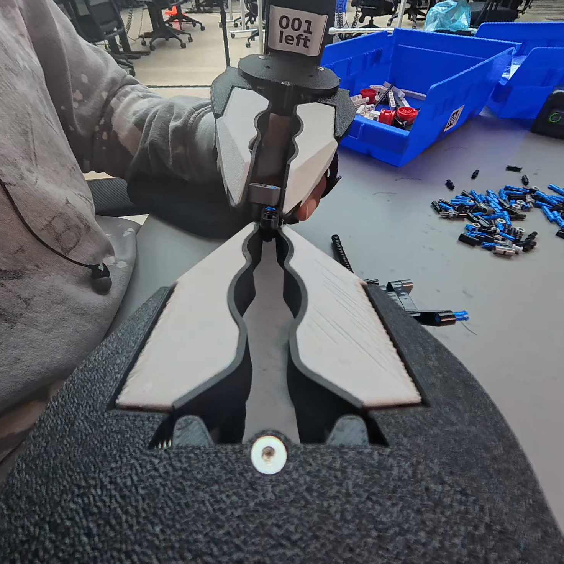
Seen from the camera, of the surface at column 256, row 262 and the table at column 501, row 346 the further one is the table at column 501, row 346.
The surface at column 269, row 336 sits 9 inches from the camera.
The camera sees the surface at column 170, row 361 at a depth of 3 inches.
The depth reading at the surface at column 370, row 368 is 3 inches.
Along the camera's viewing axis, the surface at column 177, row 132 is 12 inches out.
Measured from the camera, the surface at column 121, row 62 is 118 inches away.
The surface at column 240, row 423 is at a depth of 8 inches.
